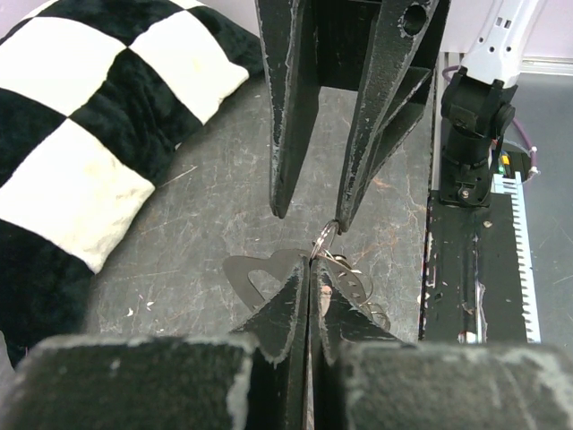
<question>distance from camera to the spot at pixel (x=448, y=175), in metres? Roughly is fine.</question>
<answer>Maybe 0.55 metres.</answer>
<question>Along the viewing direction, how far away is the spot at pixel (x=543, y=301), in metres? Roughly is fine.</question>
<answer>0.43 metres, roughly.</answer>
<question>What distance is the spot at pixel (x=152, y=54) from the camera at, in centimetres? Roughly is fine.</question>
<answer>It's roughly 58 centimetres from the lens.</answer>
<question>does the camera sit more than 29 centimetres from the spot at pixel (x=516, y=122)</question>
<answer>yes</answer>
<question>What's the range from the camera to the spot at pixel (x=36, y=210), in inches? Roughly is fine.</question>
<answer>Somewhere near 17 inches.</answer>
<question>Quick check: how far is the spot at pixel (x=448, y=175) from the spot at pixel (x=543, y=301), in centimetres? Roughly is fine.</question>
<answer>Somewhere around 21 centimetres.</answer>
